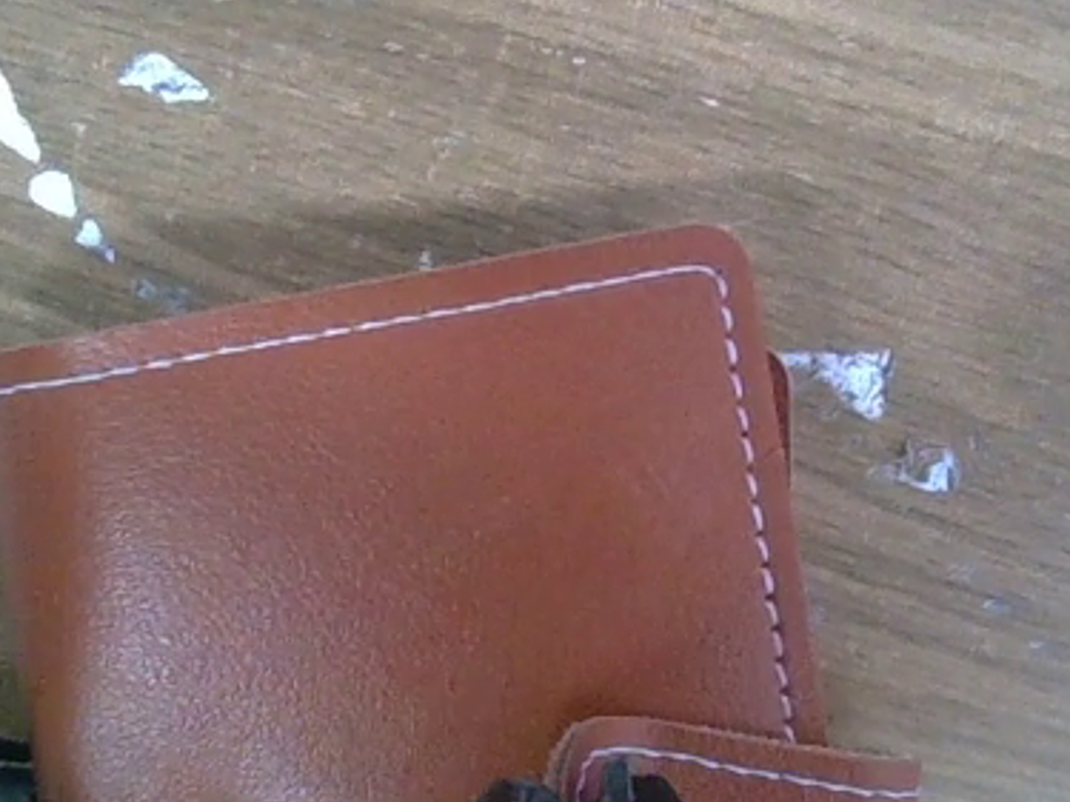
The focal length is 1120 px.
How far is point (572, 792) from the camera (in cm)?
9.7
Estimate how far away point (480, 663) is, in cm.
10.2
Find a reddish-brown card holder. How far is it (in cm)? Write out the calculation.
Pixel: (358, 552)
Endpoints: (37, 751), (806, 626)
Size in the image = √((806 - 37)² + (751 - 626)²) = 779 px
Physical size ≈ 7.3 cm
Depth = focal length × physical size / size in the image = 1120 × 7.3 / 779 = 10.5 cm
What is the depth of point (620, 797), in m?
0.086
